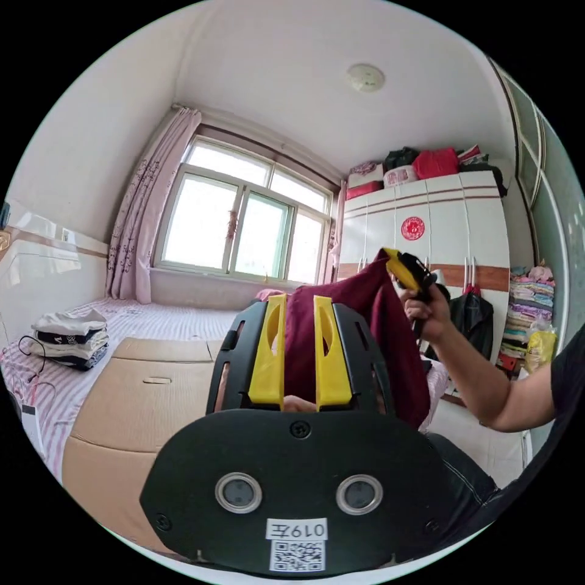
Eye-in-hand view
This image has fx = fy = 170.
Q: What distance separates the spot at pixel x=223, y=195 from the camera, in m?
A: 2.649 metres
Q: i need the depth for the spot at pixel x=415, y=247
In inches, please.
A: 89.2 inches
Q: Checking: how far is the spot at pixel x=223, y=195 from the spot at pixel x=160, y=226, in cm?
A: 123.7 centimetres
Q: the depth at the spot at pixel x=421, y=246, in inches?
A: 85.5 inches
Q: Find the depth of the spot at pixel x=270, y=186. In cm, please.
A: 310.7 centimetres
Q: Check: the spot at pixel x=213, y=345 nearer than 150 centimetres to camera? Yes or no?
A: yes
